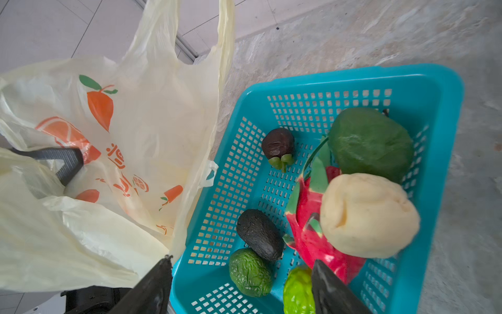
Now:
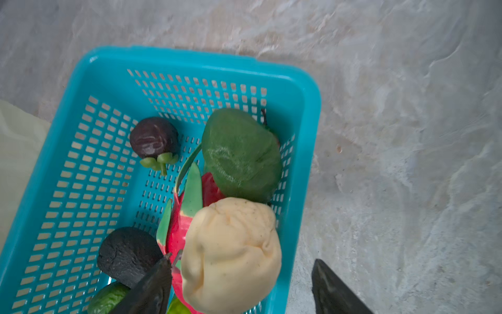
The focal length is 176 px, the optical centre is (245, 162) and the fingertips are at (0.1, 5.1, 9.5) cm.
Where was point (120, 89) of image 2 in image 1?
[259, 111]
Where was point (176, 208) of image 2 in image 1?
[305, 187]
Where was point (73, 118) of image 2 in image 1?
[234, 131]
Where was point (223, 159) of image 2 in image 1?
[353, 143]
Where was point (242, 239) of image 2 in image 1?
[380, 192]
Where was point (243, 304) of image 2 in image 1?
[385, 239]
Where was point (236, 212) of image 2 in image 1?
[370, 177]
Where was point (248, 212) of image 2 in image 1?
[381, 180]
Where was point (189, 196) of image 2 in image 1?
[315, 179]
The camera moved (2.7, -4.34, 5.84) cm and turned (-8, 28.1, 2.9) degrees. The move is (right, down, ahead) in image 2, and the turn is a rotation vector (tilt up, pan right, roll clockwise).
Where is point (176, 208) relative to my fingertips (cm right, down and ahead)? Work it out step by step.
Same point in image 1: (305, 187)
Lens distortion: small
Corrected for the turn = (305, 187) rotated by (8, -28.1, -2.9) degrees = (217, 161)
Shift in y = 161 − 208 = -47 px
Pixels from centre = 161 − 162 = -1 px
Depth = (focal length × move down − pixels from centre × move ahead) / shift = (176 × (-4.34) − (-1) × 5.84) / (-47) = (-763.84 − (-5.84)) / (-47) = -758 / (-47) = 16.1 cm
Right of the camera ≈ -6.2 cm
Down from the camera ≈ 3.9 cm
Offset = (right, down, depth) − fingertips = (-6.2, 3.9, 16.1) − (0.1, 5.1, 9.5) = (-6.3, -1.2, 6.6) cm
Between the fingers? no
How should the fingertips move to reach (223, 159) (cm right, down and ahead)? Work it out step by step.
Same point in image 1: (353, 143)
Lens distortion: small
Corrected for the turn = (353, 143) rotated by (8, -28.1, -2.9) degrees = (255, 119)
Shift in y = 119 − 159 = -40 px
Pixels from centre = 119 − 162 = -43 px
Depth = (focal length × move down − pixels from centre × move ahead) / shift = (176 × (-4.34) − (-43) × 5.84) / (-40) = (-763.84 − (-251.12)) / (-40) = -512.72 / (-40) = 12.8 cm
Right of the camera = (x − centre x) × depth / focal length = (223 − 245) × 12.8 / 176 = -1.6 cm
Down from the camera = (y − centre y) × depth / focal length = (159 − 162) × 12.8 / 176 = -0.2 cm
Offset = (right, down, depth) − fingertips = (-1.6, -0.2, 12.8) − (0.1, 5.1, 9.5) = (-1.7, -5.3, 3.3) cm
Between the fingers? no
